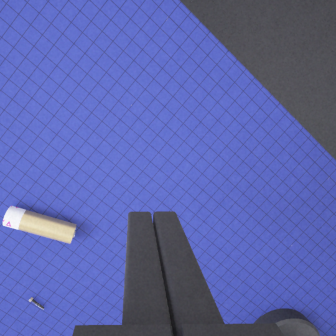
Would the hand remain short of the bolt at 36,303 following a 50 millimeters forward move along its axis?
yes

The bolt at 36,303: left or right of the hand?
left

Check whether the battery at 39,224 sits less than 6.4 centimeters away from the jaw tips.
no

